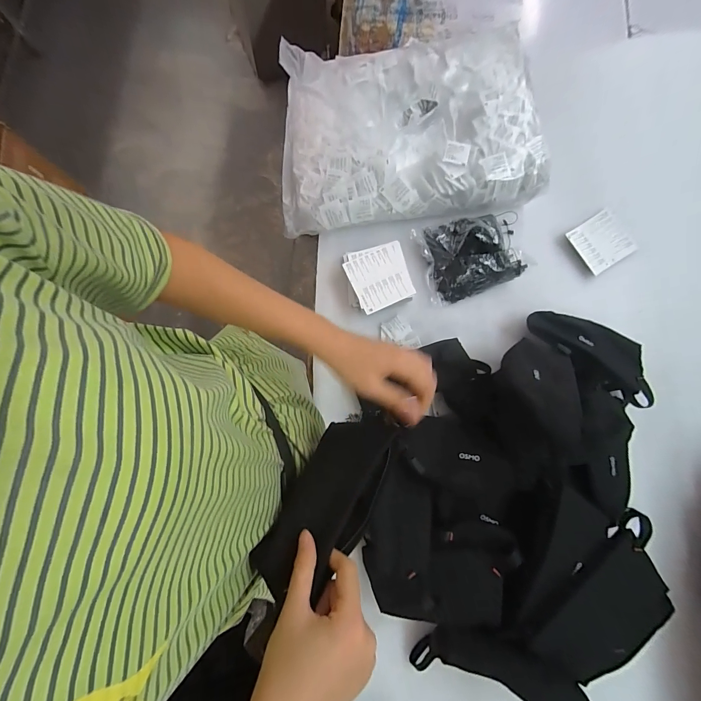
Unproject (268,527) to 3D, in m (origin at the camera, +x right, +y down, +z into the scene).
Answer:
(-0.076, 0.164, 0.321)

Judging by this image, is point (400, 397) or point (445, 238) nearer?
point (400, 397)

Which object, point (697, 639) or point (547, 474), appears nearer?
point (547, 474)

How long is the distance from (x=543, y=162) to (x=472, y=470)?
1.649 ft

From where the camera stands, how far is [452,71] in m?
0.610

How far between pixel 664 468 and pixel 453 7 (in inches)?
39.78

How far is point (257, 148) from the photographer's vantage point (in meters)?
1.653

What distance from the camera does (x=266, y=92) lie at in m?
1.682

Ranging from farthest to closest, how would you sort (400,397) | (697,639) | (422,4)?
(422,4) → (697,639) → (400,397)

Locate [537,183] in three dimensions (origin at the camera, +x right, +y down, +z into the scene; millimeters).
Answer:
(312, -280, 581)

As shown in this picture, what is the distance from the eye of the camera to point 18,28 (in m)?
1.736

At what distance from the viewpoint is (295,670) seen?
0.751ft

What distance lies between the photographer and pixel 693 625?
1.711 feet

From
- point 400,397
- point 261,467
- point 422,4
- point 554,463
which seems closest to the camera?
point 261,467

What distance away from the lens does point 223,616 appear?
0.269m

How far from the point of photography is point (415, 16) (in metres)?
0.761

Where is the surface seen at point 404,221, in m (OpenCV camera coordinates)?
(0.099, -0.236, 0.634)

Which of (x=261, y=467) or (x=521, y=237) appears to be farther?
(x=521, y=237)

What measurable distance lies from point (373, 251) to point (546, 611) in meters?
0.557

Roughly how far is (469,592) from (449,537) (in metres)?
0.066

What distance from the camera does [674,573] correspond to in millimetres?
536

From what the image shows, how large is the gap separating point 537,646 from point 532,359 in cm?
35.9

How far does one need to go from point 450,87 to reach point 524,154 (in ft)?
0.588
